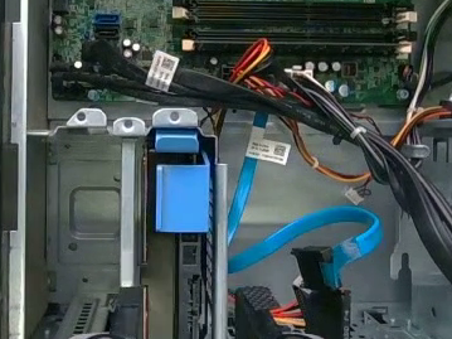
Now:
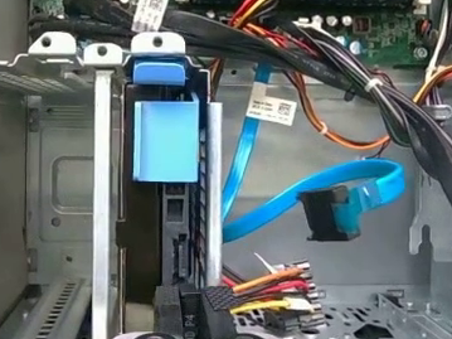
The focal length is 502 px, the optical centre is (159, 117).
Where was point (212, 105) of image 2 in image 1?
[219, 165]
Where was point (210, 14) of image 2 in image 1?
[214, 61]
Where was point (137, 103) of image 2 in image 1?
[159, 167]
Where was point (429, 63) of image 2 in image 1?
[410, 104]
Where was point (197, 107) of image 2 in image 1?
[208, 170]
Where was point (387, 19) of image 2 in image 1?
[372, 63]
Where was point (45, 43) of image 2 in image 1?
[81, 118]
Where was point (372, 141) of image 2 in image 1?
[357, 175]
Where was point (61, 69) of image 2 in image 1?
[88, 130]
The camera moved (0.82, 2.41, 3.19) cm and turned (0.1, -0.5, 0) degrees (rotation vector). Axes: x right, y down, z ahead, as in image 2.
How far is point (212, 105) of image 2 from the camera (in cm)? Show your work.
Same point in image 1: (219, 165)
Lens distortion: small
With the camera's turn undone = (219, 165) rotated by (-0.1, 0.5, 0) degrees = (223, 166)
Shift in y = 166 − 105 = 61 px
Pixels from centre = 166 − 117 = 49 px
Depth = (focal length × move down − pixels from centre × move ahead) ÷ shift = (502 × 2.41 − 49 × 3.19) ÷ 61 = (1209.82 − 156.31) ÷ 61 = 1053.51 ÷ 61 = 17.3 cm
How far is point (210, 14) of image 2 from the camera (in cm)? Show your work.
Same point in image 1: (214, 61)
Lens distortion: small
With the camera's turn undone = (214, 61) rotated by (-0.1, 0.5, 0) degrees = (218, 62)
Shift in y = 62 − 14 = 48 px
Pixels from centre = 62 − 117 = -55 px
Depth = (focal length × move down − pixels from centre × move ahead) ÷ shift = (502 × 2.41 − (-55) × 3.19) ÷ 48 = (1209.82 − (-175.45)) ÷ 48 = 1385.27 ÷ 48 = 28.9 cm
